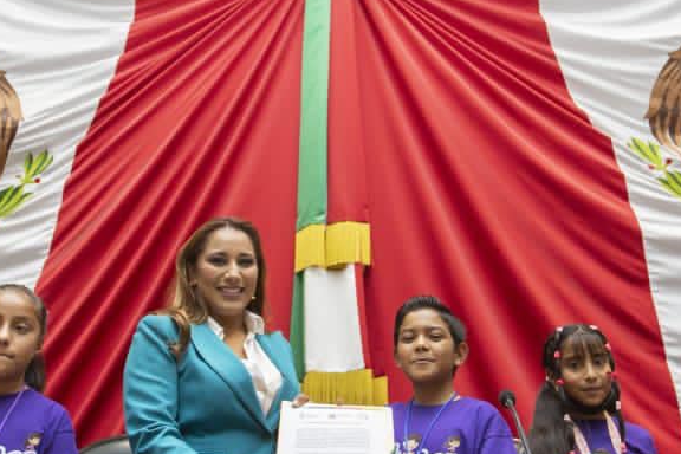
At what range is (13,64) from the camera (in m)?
3.09

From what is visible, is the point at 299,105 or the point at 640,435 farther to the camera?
the point at 299,105

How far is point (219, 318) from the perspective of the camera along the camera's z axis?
2.02m

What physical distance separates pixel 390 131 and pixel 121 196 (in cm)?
81

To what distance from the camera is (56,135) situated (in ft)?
9.85

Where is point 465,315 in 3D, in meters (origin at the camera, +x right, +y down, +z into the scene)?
(0.34, 0.24, 2.69)

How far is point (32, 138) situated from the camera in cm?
299

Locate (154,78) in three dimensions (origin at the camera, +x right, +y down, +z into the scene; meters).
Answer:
(-0.58, -0.46, 3.08)

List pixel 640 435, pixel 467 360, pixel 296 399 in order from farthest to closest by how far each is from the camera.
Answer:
pixel 467 360 → pixel 640 435 → pixel 296 399

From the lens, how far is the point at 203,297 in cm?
203

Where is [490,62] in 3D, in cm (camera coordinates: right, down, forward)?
(46, -51, 310)

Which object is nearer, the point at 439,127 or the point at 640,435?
the point at 640,435

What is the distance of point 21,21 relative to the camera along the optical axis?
317 centimetres

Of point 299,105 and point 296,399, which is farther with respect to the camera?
point 299,105

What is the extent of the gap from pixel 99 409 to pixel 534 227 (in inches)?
51.1

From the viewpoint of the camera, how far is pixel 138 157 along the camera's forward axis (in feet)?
9.63

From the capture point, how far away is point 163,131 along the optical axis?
2966mm

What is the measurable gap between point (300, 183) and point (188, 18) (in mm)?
776

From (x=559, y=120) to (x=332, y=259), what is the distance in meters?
0.88

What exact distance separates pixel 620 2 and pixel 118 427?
6.70ft

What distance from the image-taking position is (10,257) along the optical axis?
2816 mm

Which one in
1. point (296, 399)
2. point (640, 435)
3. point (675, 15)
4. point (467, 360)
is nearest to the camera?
point (296, 399)

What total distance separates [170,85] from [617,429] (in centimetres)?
168
